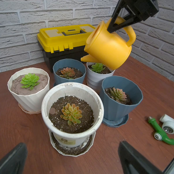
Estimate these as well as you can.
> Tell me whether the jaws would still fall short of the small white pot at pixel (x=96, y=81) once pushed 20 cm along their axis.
Yes.
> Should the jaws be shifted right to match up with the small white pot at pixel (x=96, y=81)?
Yes.
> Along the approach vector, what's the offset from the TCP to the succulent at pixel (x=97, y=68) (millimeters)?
381 mm.
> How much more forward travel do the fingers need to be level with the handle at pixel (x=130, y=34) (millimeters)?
242 mm.
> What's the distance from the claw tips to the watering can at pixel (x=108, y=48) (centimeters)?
26.4 cm.
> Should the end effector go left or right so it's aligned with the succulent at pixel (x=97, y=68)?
Right.
